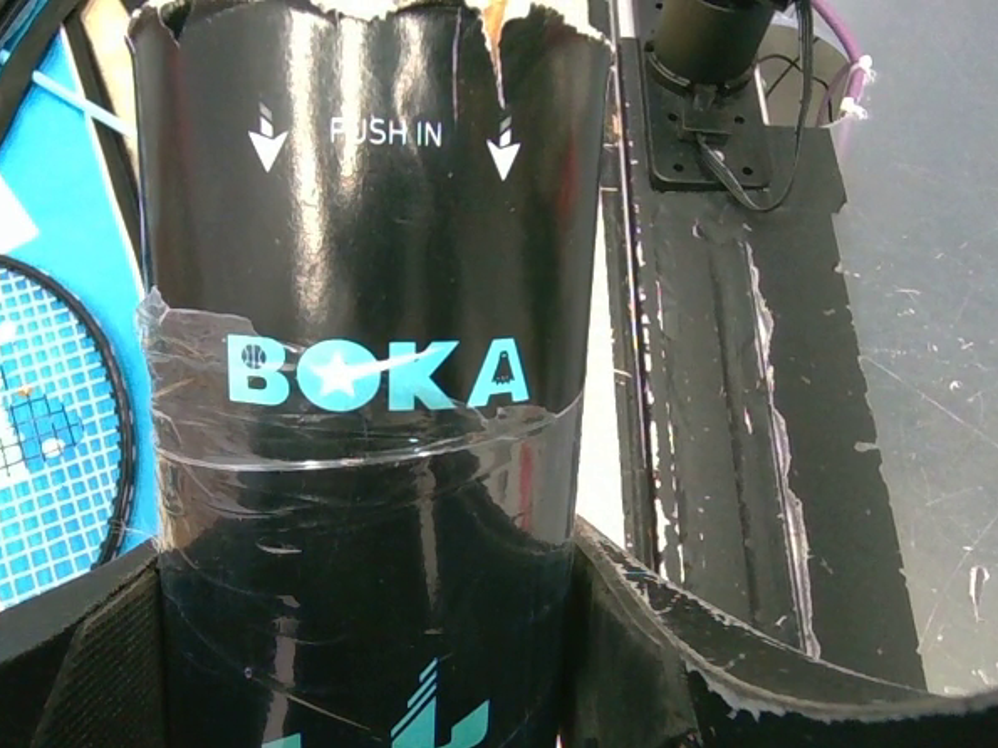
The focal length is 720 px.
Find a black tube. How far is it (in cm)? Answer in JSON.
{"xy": [364, 336], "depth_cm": 7.8}
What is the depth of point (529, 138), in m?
0.079
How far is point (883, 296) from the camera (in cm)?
38.8
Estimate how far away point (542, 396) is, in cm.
8.8
